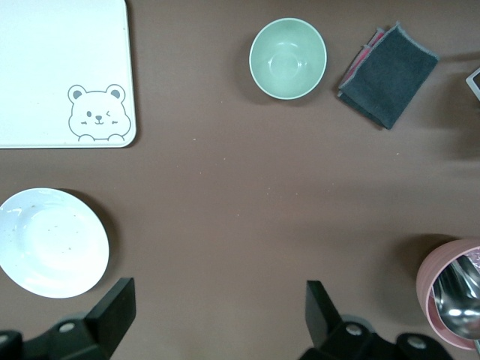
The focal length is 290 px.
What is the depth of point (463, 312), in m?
0.516
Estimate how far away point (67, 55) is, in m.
0.506
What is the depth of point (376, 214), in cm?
55.1
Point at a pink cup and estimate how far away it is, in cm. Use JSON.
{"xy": [439, 259], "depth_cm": 49.6}
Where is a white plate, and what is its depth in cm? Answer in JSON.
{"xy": [54, 241], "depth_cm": 57.6}
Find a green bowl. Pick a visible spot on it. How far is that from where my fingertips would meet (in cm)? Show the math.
Where the fingertips would meet: pixel (222, 286), depth ≈ 16.4 cm
Green bowl: pixel (289, 50), depth ≈ 48.4 cm
Ahead = object depth − fingertip depth = 48.4 − 16.4 = 32.0 cm
Right of the fingertips ≈ 9.0 cm
Down from the fingertips ≈ -27.8 cm
Total distance = √(ahead² + right² + down²) = √(32.0² + 9.0² + (-27.8)²) = 43.3 cm
